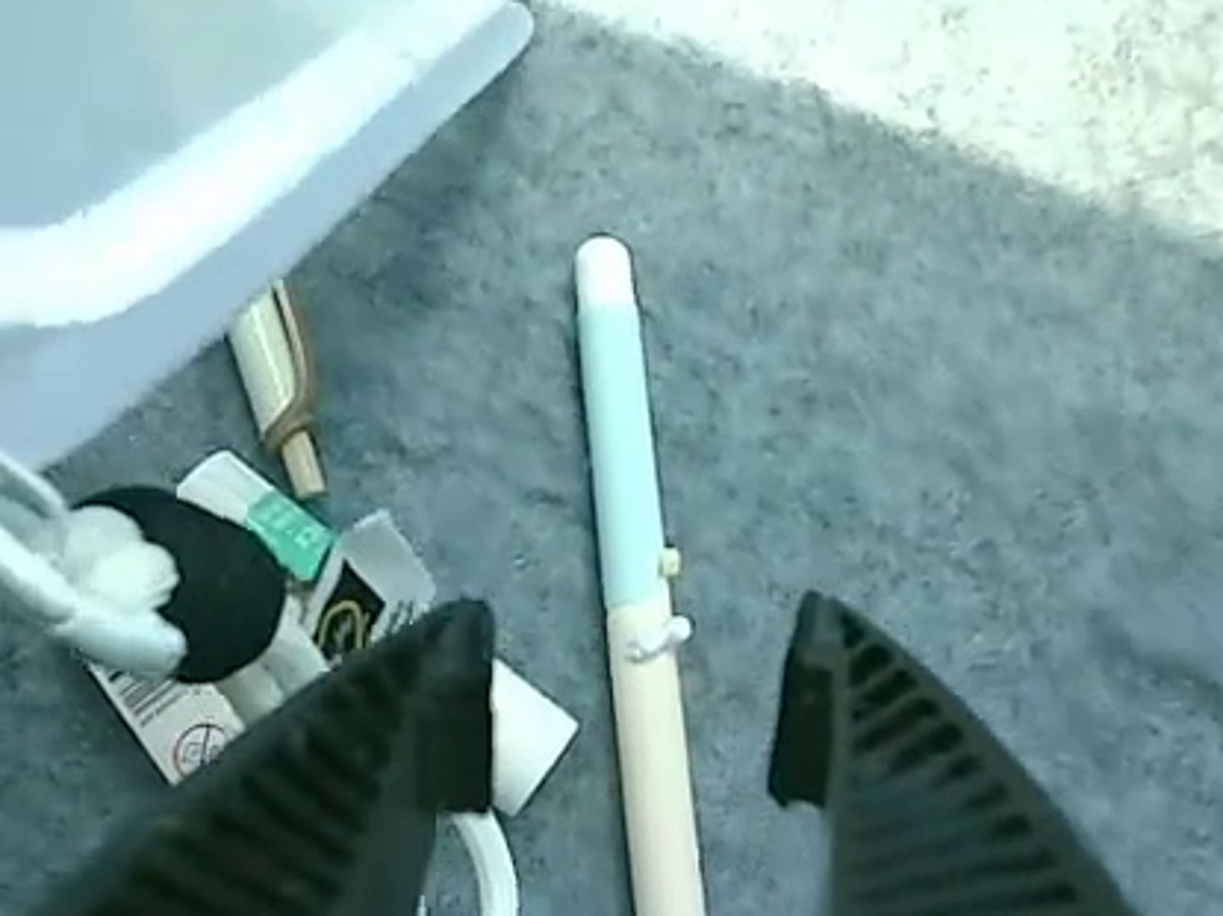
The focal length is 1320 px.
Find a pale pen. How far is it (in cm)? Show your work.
Position in the image: (629, 534)
Endpoints: (604, 641), (692, 633)
Size in the image = sqrt((692 - 604)^2 + (641 - 633)^2) = 88 px
Physical size: about 1.6 cm
Depth = focal length * physical size / size in the image = 1320 * 1.6 / 88 = 24.0 cm
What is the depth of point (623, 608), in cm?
24.0
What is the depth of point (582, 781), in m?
0.240
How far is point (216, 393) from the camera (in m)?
0.255
